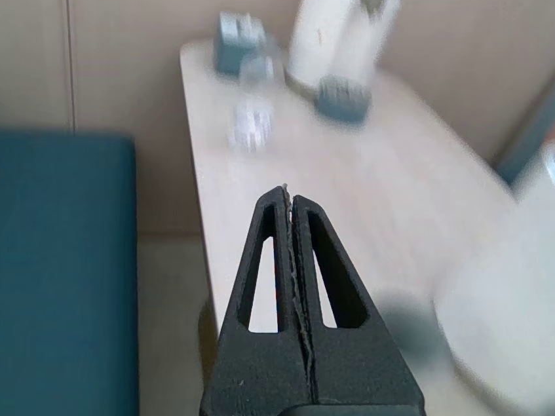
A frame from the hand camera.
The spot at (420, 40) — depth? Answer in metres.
1.327 m
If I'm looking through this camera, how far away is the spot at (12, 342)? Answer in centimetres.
70.7 cm
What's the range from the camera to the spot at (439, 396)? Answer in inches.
19.2 in
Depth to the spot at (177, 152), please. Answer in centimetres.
143.3 cm
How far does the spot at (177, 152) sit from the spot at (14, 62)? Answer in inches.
21.0 in
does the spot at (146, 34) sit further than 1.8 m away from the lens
Nope
